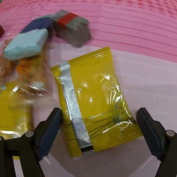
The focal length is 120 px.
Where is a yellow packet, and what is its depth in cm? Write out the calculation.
Location: (94, 97)
Endpoints: (62, 113), (122, 92)
Apparent size = √((122 - 62)² + (113 - 92)²) = 64 px
Actual size ≈ 5.9 cm
Distance = focal length · actual size / apparent size = 120 · 5.9 / 64 = 11.1 cm
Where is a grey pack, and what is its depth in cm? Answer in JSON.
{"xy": [72, 29], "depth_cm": 13.4}
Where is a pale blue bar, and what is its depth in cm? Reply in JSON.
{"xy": [26, 42], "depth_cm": 11.8}
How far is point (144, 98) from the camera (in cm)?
12.7
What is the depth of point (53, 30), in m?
0.171
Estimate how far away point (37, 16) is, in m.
0.209
